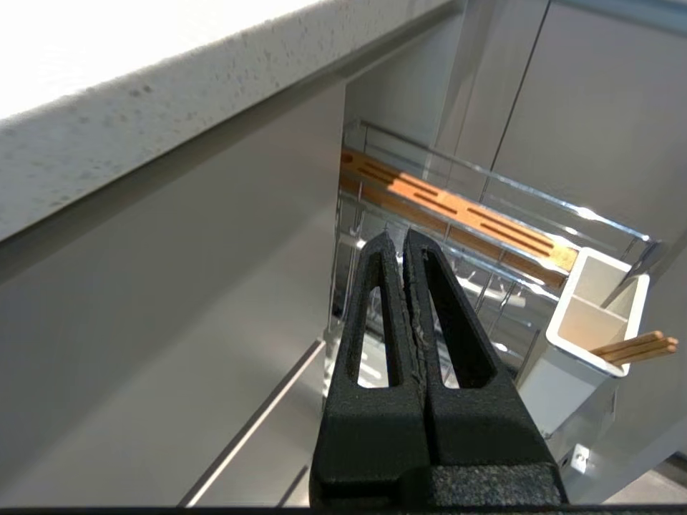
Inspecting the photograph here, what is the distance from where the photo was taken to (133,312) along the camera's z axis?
0.914ft

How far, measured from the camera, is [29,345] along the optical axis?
225mm

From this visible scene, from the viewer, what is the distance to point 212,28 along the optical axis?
0.705 ft

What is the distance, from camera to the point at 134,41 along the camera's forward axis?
197 mm

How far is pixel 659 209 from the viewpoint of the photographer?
63.1 cm

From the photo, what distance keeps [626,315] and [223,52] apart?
0.46 metres

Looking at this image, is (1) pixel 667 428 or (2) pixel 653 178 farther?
(2) pixel 653 178

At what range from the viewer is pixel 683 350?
0.45 meters

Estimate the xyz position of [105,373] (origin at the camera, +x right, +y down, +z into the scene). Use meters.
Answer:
(-0.141, 0.069, 0.280)

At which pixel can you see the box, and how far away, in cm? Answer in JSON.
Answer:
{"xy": [593, 315], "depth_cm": 48.0}

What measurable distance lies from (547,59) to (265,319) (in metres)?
0.48

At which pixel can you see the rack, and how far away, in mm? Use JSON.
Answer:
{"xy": [489, 286], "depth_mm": 594}

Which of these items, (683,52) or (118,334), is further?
(683,52)

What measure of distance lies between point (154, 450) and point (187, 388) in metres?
0.05

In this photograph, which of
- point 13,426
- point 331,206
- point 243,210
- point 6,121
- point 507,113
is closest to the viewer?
point 6,121

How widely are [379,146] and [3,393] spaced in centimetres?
58.9

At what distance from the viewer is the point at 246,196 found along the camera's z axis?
0.32 meters

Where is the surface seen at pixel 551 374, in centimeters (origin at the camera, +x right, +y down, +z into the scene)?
(21.2, 12.0, 47.2)

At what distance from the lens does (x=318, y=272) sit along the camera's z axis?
0.50m
